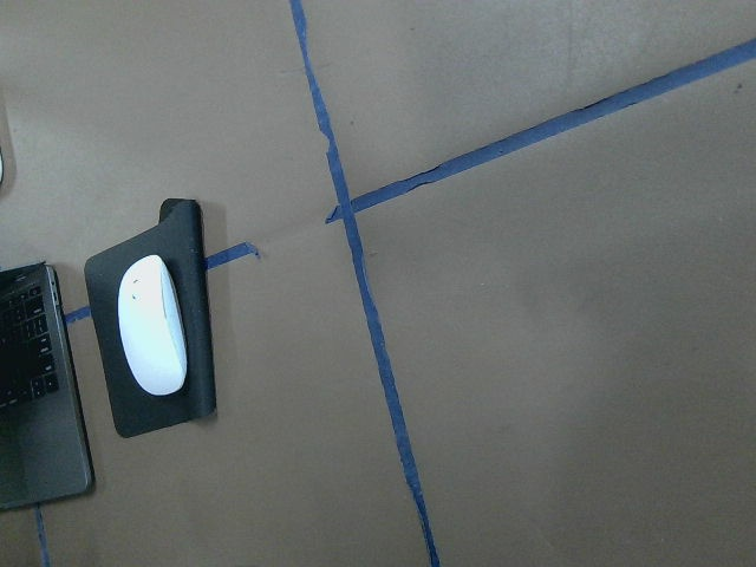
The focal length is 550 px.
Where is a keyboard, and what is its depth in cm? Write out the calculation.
Position in the image: (27, 365)
Opposite edges: (11, 295), (30, 401)
Span in the image = √((30 − 11)² + (401 − 295)²) = 108 px
Physical span ≈ 10.5 cm
Distance from the camera = focal length × physical span / span in the image = 550 × 10.5 / 108 = 53.5 cm
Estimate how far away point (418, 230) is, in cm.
36.9
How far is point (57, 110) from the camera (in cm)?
52.3
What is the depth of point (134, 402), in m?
0.472
